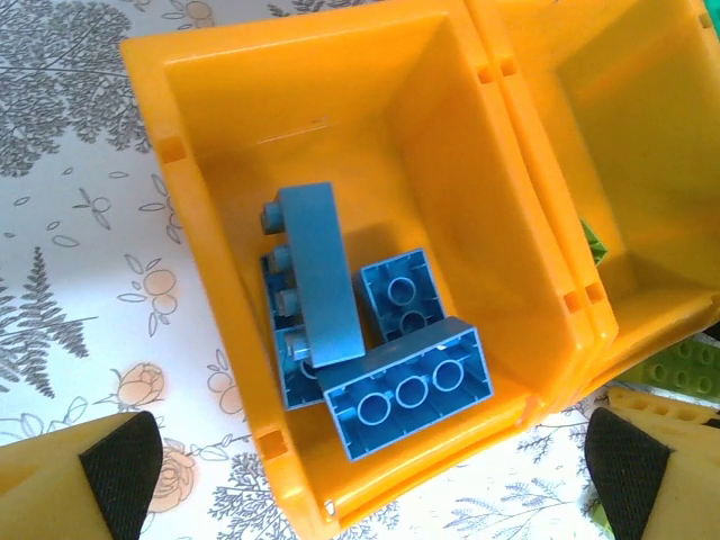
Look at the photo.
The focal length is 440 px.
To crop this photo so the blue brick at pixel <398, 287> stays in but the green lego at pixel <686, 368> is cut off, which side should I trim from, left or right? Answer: right
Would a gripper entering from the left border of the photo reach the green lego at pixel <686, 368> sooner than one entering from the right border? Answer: no
